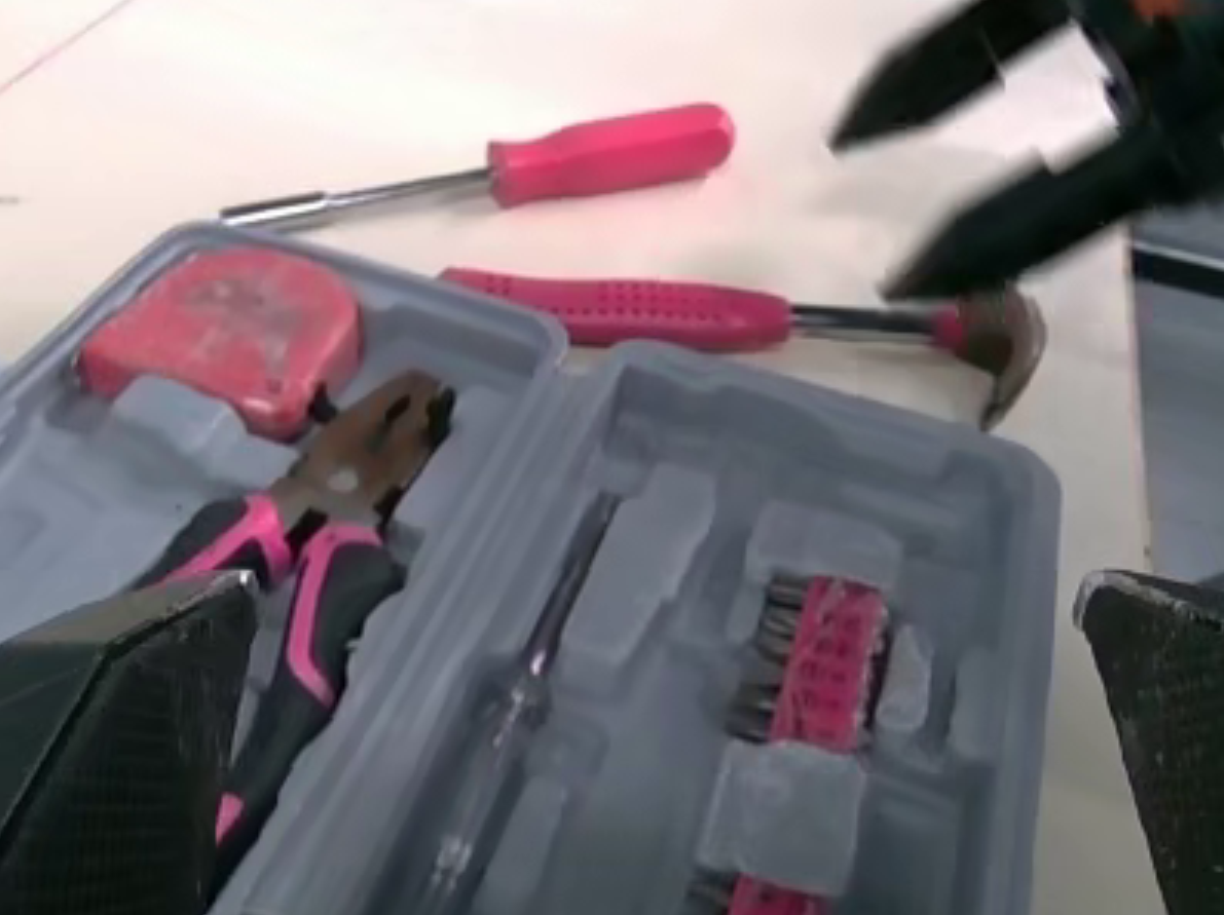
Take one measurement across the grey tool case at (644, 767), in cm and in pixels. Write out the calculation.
Actual size ≈ 13.5 cm
Edges: (335, 723), (1034, 823)
Apparent size = √((1034 - 335)² + (823 - 723)²) = 706 px
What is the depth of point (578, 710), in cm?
24.7
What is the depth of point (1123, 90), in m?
0.281
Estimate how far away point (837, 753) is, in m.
0.235
